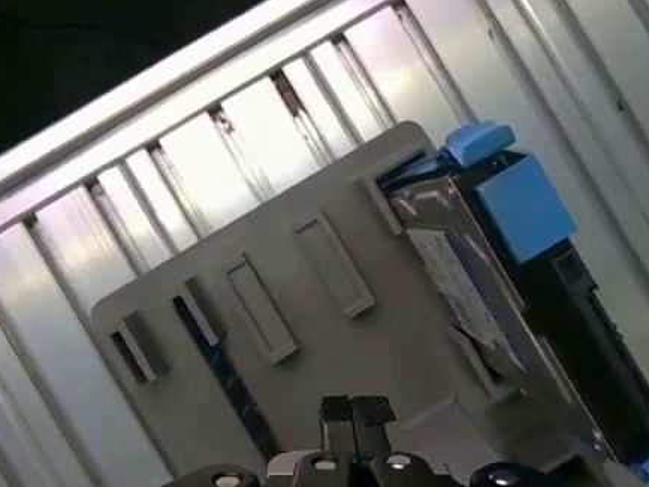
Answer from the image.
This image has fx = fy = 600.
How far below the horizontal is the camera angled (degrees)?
87
